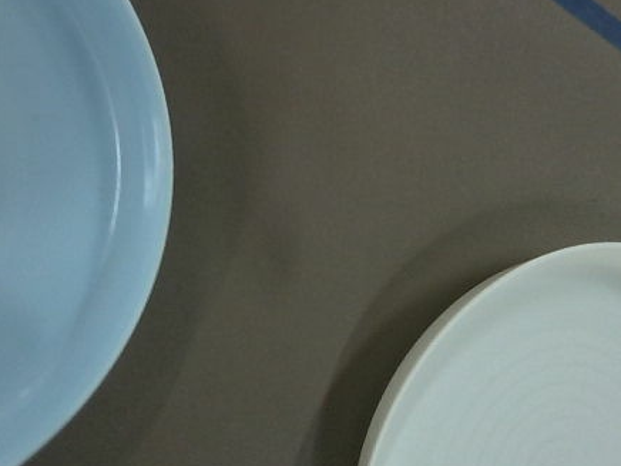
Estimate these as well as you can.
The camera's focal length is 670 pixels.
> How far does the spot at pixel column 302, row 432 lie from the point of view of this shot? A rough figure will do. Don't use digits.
twenty-four centimetres
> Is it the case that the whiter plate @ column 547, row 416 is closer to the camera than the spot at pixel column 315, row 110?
no
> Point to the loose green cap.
not found
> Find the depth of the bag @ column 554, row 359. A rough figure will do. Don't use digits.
can't see any bag
